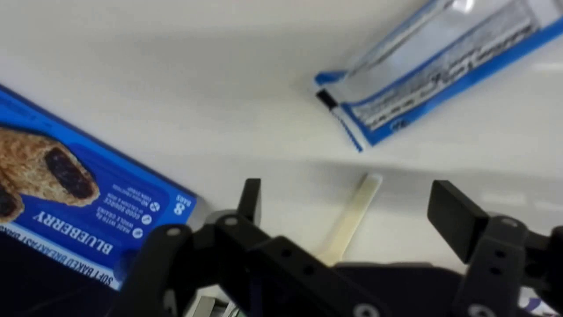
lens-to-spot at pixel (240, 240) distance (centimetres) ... 10.5
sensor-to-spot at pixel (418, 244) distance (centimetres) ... 24.6
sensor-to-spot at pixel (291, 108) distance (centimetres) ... 18.5
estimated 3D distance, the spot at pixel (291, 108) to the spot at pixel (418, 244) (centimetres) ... 14.9
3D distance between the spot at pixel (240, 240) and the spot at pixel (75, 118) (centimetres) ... 20.0
